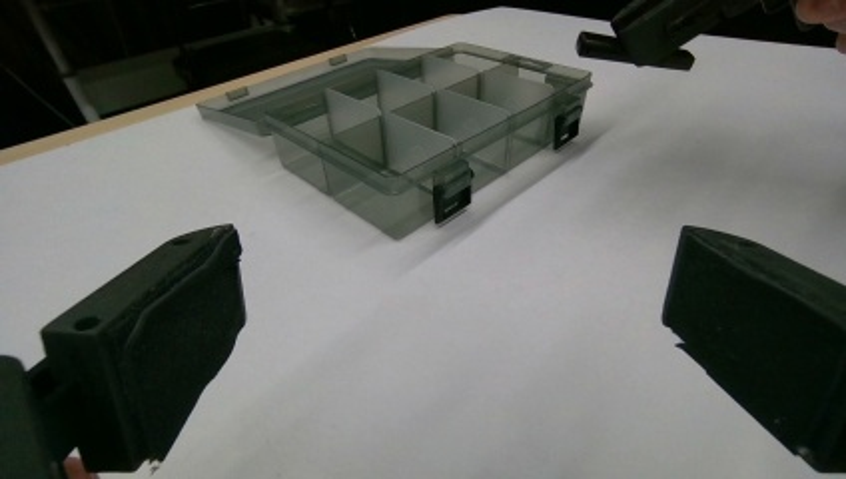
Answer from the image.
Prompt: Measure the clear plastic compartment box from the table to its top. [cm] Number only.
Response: 4.6

